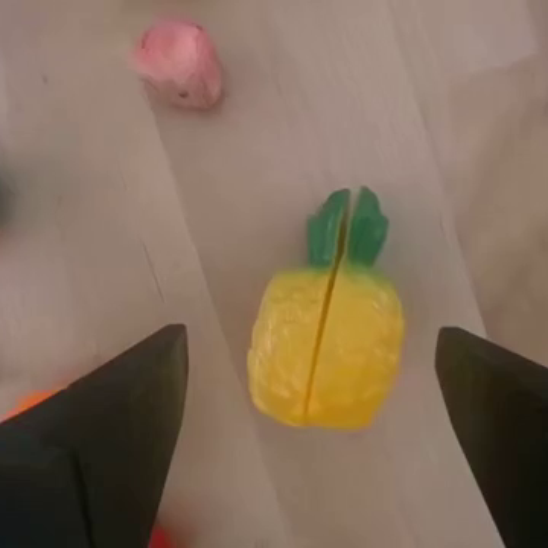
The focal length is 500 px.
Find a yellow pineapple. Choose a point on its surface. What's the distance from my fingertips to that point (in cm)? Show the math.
Where the fingertips would meet: pixel (321, 354), depth ≈ 10.9 cm
Yellow pineapple: pixel (329, 329), depth ≈ 14.3 cm
Ahead = object depth - fingertip depth = 14.3 - 10.9 = 3.4 cm
Right of the fingertips ≈ 0.6 cm
Down from the fingertips ≈ -0.1 cm
Distance = √(ahead² + right² + down²) = √(3.4² + 0.6² + (-0.1)²) = 3.5 cm
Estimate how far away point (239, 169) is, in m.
0.183
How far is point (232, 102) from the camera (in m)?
0.181
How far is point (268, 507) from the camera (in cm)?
19.0
